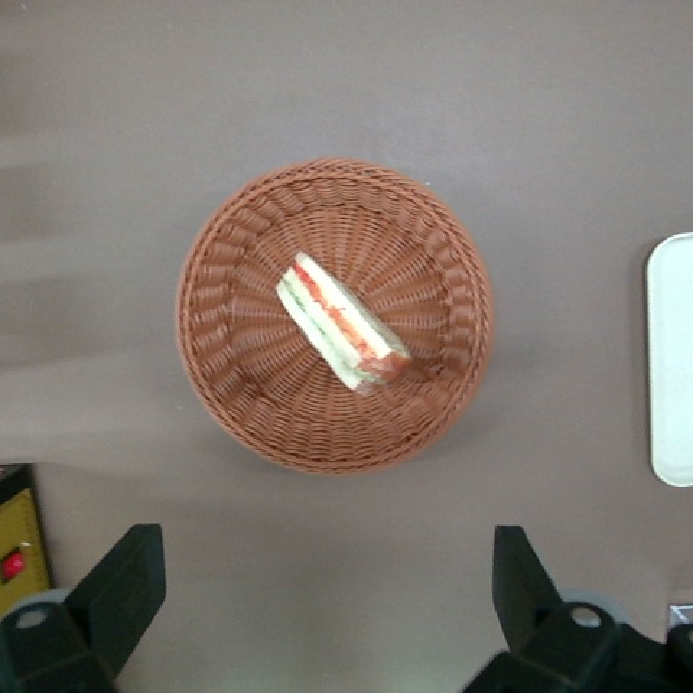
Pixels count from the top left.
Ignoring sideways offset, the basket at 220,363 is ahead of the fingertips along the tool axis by 39.3 centimetres.
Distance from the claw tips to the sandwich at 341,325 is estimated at 32.0 centimetres.
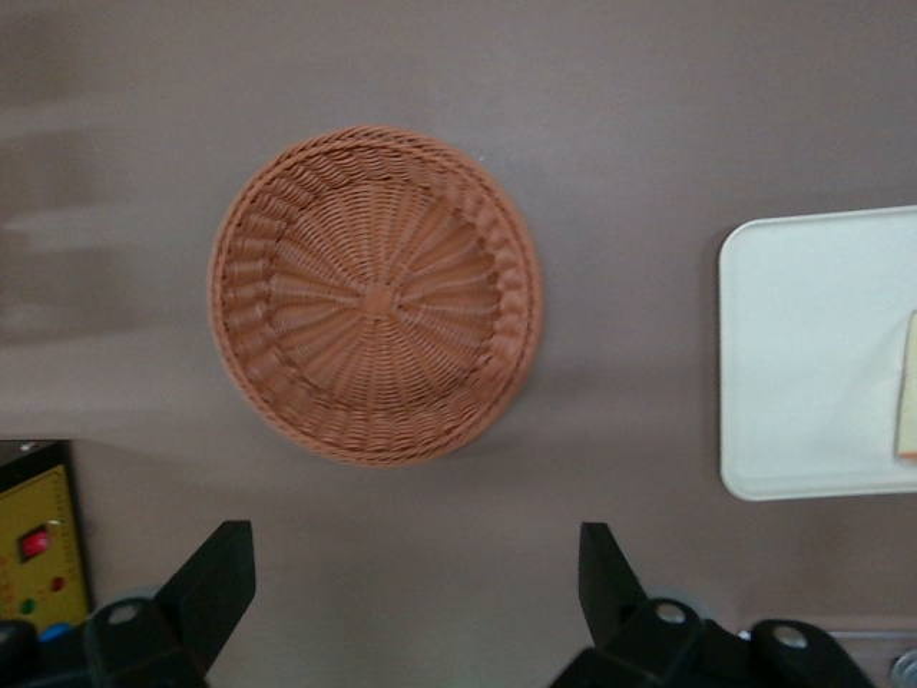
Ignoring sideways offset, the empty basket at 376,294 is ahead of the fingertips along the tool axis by 37.1 centimetres.
